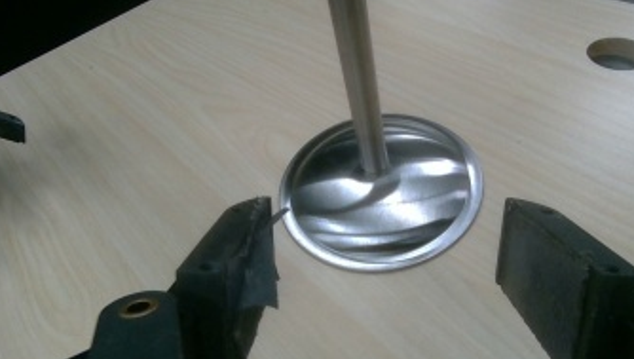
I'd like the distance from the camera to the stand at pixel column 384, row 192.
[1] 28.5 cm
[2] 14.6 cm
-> [1] 28.5 cm
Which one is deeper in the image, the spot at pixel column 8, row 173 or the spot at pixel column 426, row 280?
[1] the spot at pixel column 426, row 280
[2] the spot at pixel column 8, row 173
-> [2] the spot at pixel column 8, row 173
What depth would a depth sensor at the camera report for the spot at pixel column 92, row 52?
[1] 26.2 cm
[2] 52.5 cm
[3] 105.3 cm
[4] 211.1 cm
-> [2] 52.5 cm
